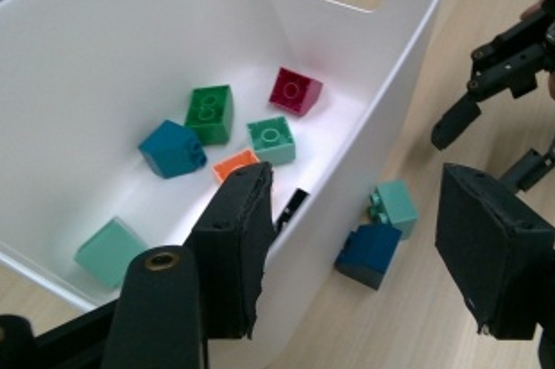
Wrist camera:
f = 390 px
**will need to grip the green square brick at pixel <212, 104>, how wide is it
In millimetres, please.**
36

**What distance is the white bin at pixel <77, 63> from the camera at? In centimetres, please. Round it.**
23

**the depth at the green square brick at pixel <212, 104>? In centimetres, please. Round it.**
31

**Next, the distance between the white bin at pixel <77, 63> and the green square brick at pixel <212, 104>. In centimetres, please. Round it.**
10

